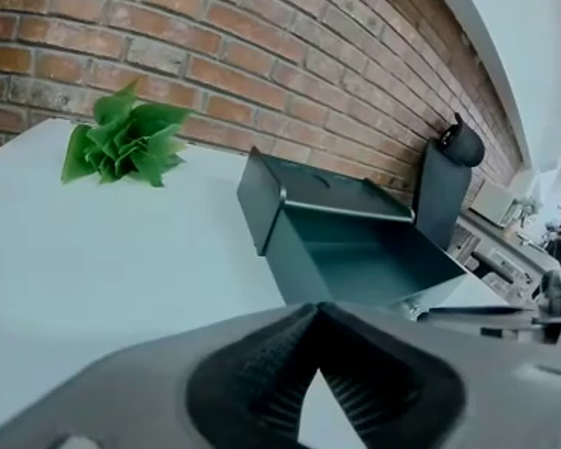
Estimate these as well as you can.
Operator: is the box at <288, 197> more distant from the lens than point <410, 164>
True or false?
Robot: False.
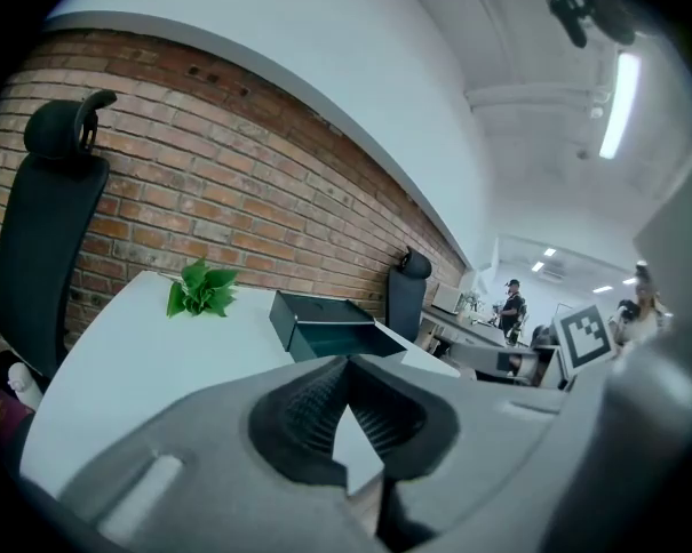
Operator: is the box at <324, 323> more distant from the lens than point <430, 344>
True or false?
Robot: False.
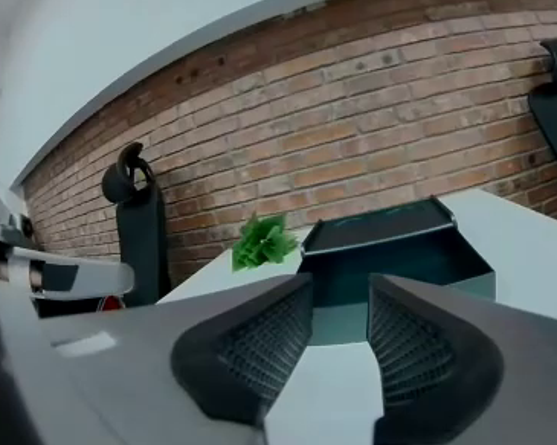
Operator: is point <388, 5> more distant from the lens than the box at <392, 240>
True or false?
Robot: True.
